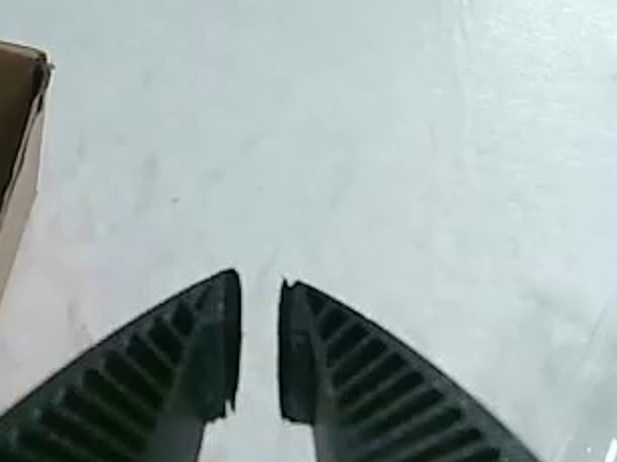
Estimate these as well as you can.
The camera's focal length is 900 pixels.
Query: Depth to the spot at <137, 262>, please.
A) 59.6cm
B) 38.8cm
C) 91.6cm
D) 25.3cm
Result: D
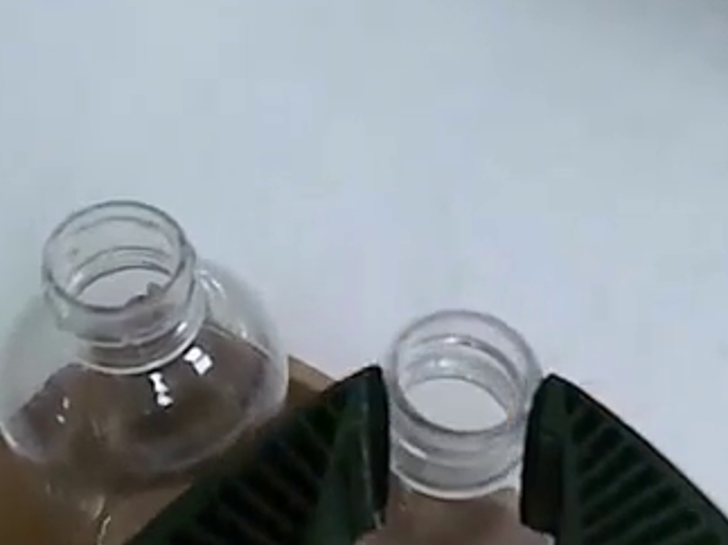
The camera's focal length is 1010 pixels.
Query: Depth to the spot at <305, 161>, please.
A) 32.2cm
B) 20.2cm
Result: A
